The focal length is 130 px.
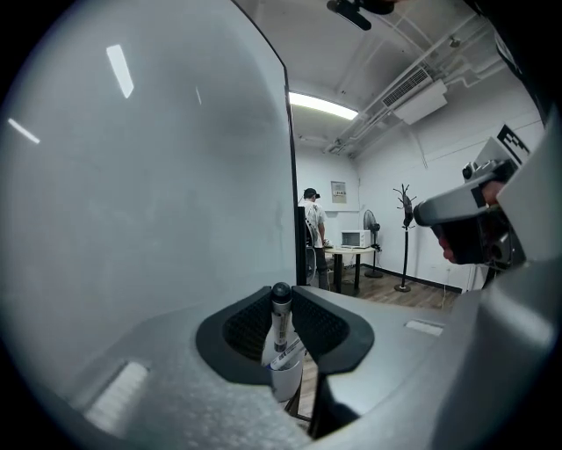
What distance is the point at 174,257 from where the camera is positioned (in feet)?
0.281

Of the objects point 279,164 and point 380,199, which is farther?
point 380,199

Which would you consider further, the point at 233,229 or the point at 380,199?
the point at 380,199

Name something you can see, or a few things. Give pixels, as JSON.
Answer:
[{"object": "white cup", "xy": [287, 380]}, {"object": "upright marker", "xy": [279, 321]}]

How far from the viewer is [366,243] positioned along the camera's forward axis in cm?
192.6

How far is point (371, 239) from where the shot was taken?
2.402 meters

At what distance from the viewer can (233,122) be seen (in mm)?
142

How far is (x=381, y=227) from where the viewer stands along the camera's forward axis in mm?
2783

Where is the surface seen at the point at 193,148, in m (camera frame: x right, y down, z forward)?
(-0.080, -0.070, 0.100)

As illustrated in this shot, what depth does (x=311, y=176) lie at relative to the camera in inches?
127.13

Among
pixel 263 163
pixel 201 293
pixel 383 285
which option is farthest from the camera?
pixel 383 285

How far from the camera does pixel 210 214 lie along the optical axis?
0.390 ft

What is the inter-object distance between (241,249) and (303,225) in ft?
0.690

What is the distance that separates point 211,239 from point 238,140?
129 mm

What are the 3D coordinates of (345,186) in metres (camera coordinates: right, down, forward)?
(1.831, -1.028, 3.448)

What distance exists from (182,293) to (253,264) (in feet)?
0.318

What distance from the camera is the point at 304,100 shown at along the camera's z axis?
4.972 feet

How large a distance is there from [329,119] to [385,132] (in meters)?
1.516
